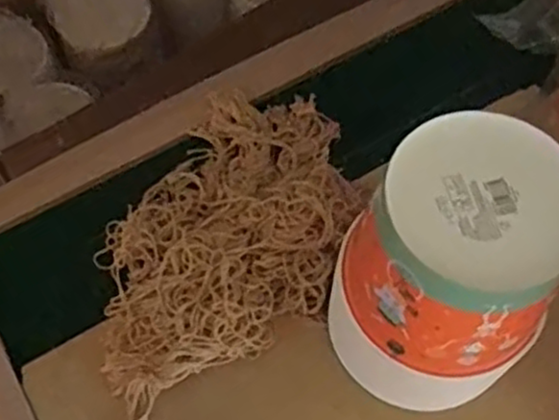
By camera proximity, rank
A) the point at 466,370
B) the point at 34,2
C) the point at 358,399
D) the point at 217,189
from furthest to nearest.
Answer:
1. the point at 34,2
2. the point at 217,189
3. the point at 358,399
4. the point at 466,370

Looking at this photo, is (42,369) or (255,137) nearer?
(42,369)

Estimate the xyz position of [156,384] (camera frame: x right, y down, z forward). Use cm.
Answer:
(-10.5, 14.8, 62.4)

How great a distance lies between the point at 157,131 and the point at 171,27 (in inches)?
23.92

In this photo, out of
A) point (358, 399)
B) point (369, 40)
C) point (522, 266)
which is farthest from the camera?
point (369, 40)

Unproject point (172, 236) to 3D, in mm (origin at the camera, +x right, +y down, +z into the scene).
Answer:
(-96, 24, 661)

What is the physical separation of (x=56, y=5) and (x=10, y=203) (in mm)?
665

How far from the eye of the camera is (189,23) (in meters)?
1.30

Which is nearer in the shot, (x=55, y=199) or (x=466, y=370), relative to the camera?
(x=466, y=370)

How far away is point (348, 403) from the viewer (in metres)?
0.62

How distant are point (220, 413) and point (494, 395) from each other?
0.23 metres

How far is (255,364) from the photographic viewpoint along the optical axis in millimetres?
643

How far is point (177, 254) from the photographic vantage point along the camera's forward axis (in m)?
0.65

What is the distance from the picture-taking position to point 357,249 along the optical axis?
535 millimetres

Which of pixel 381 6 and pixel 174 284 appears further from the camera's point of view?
pixel 381 6

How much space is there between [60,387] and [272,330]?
0.622ft

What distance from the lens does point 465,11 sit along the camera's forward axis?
832 millimetres

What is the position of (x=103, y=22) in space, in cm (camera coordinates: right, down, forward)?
(-30.6, -32.5, 128.1)

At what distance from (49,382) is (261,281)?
20.3 centimetres

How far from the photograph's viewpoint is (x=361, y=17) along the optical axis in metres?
0.82

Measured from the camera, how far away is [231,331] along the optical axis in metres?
0.62

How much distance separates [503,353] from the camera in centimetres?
52.8

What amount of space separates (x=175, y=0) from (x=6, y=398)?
0.80m
